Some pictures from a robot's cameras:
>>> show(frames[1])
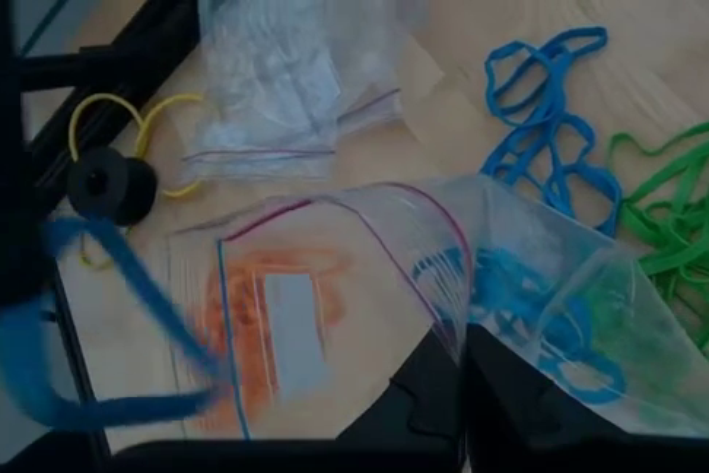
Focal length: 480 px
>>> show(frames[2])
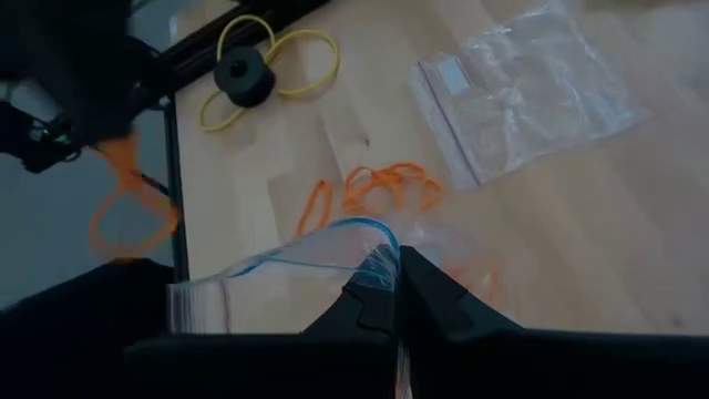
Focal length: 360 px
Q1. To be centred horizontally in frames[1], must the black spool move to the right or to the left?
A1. right

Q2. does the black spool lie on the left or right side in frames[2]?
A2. left

